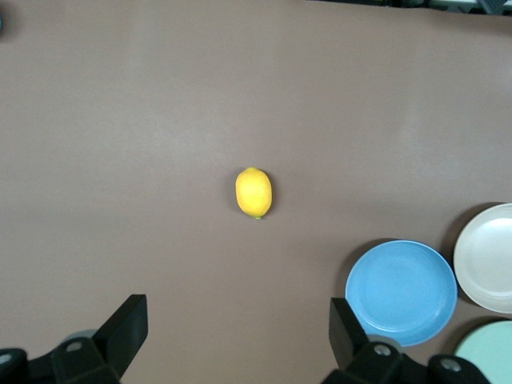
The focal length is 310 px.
**For a robot that picked up the lemon, which way would it carry it to reach the blue plate located at (401,294), left or right in the frame?**
Right.

**Is the lemon too wide for fingers limited to a 0.04 m opening?**
Yes.

**To bring the lemon over to the blue plate located at (401,294), does the robot need to move it down or up in the image?**
Down.

